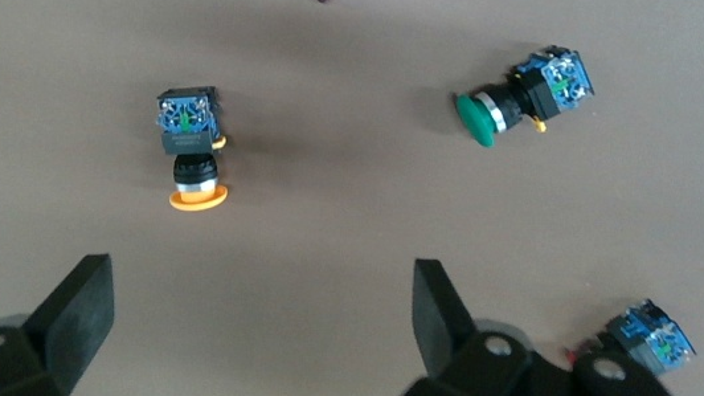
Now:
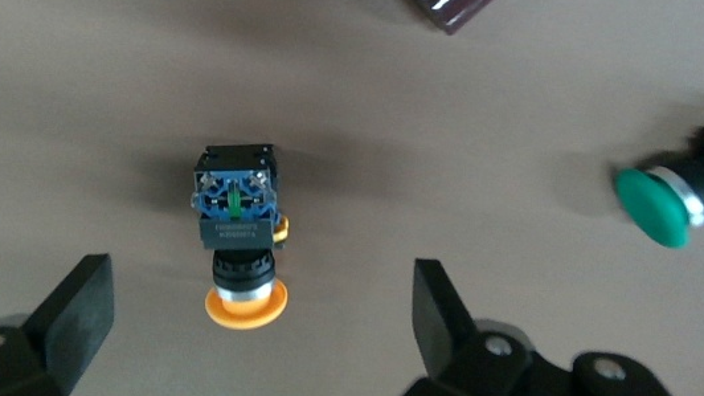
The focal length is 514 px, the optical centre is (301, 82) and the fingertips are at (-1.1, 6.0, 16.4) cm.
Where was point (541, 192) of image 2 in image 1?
[405, 116]
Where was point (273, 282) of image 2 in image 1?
[216, 182]
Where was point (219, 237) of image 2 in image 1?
[175, 145]
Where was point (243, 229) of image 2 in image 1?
[191, 138]
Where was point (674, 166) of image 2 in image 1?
[489, 91]
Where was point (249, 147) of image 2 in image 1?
[197, 87]
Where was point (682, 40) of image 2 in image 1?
[490, 3]
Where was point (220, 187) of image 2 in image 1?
[174, 110]
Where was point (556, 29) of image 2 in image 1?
out of view
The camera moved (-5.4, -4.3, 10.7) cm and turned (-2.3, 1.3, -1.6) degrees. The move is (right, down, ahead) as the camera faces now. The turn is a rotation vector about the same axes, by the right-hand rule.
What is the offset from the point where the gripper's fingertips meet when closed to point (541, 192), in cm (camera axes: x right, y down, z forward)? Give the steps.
Same point in image 1: (405, 116)
Lens distortion: small
With the camera's turn undone = (405, 116) rotated by (2.3, -1.3, 1.6) degrees = (392, 98)
Parallax in x = 392 - 541 = -149 px
Pixels from centre = 392 - 301 = 91 px
Depth = (focal length * move right - pixels from centre * move ahead) / parallax = (514 * (-5.4) - 91 * 10.7) / (-149) = (-2775.6 - 973.7) / (-149) = -3749.3 / (-149) = 25.2 cm
Right of the camera = (x - centre x) * depth / focal length = (541 - 301) * 25.2 / 514 = 11.8 cm
Down from the camera = (y - centre y) * depth / focal length = (192 - 82) * 25.2 / 514 = 5.4 cm
Offset = (right, down, depth) - fingertips = (11.8, 5.4, 25.2) - (-1.1, 6.0, 16.4) = (12.9, -0.6, 8.8) cm
Is that point where the fingertips would close? no
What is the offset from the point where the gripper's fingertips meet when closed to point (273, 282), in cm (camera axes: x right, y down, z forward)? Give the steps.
Same point in image 1: (216, 182)
Lens distortion: small
With the camera's turn undone = (216, 182) rotated by (2.3, -1.3, 1.6) degrees = (202, 159)
Parallax in y = 159 - 282 = -123 px
Pixels from centre = 159 - 82 = 77 px
Depth = (focal length * move down - pixels from centre * move ahead) / parallax = (514 * (-4.3) - 77 * 10.7) / (-123) = (-2210.2 - 823.9) / (-123) = -3034.1 / (-123) = 24.7 cm
Right of the camera = (x - centre x) * depth / focal length = (273 - 301) * 24.7 / 514 = -1.3 cm
Down from the camera = (y - centre y) * depth / focal length = (282 - 82) * 24.7 / 514 = 9.6 cm
Offset = (right, down, depth) - fingertips = (-1.3, 9.6, 24.7) - (-1.1, 6.0, 16.4) = (-0.2, 3.6, 8.3) cm
Is that point where the fingertips would close? no
